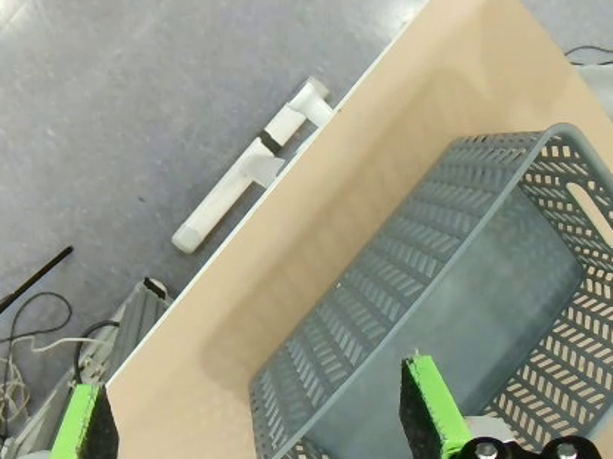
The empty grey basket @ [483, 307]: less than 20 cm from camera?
No.
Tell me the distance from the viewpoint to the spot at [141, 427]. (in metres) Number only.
0.406
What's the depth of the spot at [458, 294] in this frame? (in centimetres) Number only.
44.1
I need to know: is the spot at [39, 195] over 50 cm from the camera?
Yes.
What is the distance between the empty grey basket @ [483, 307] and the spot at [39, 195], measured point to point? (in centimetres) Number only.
106.4
